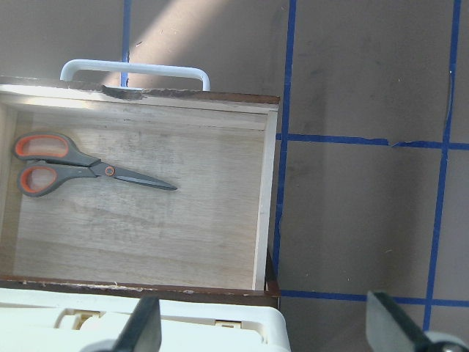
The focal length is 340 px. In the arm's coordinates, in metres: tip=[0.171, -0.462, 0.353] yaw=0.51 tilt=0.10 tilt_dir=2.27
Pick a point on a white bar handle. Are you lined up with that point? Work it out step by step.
White bar handle: pixel (72, 66)
Spot straight below the gripper: (252, 225)
Offset right in the picture ≈ -0.192 m
Offset up in the picture ≈ 0.182 m
Picture right, in the arm's axes = (cos(yaw), sin(yaw)) = (cos(0.51), sin(0.51)) = (0.873, 0.488)
Picture up, in the arm's axes = (-sin(yaw), cos(yaw)) = (-0.488, 0.873)
Move = offset right · picture right + offset up · picture up = -0.192 · (0.873, 0.488) + 0.182 · (-0.488, 0.873) = (-0.256, 0.065) m
Goal = tip + move = (0.171, -0.462) + (-0.256, 0.065) = (-0.085, -0.397) m
Length of the move = √((-0.256)² + 0.065²) = 0.264 m
Lined up (within 0.02 m)? 0.264 ≥ 0.02, so no
